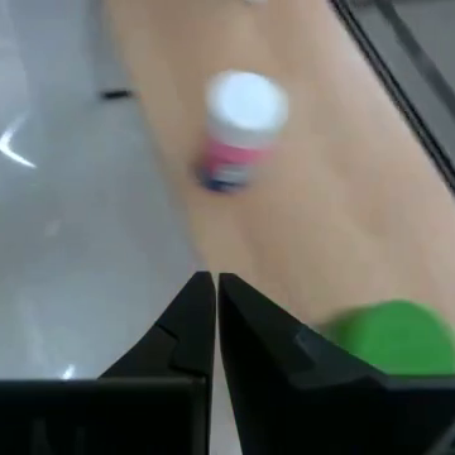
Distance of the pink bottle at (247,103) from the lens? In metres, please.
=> 0.211 metres
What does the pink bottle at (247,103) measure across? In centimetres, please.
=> 3.7 centimetres
